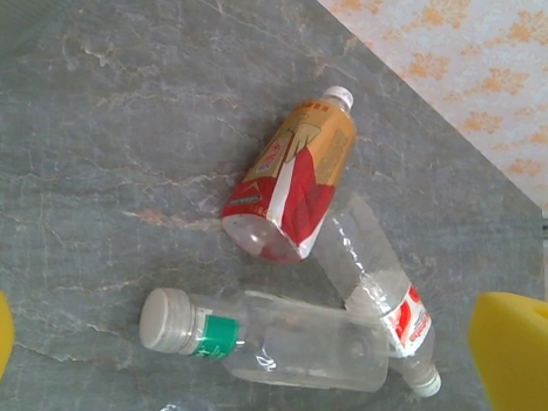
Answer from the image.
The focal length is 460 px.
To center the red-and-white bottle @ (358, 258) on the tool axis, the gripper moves 10 centimetres right and 19 centimetres down.
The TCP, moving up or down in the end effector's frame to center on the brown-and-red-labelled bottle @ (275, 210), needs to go 12 centimetres down.
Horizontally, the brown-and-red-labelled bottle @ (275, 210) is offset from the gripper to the right.
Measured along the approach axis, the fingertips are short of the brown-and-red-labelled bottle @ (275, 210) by 22 centimetres.
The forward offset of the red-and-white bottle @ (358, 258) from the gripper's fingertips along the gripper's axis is 25 centimetres.
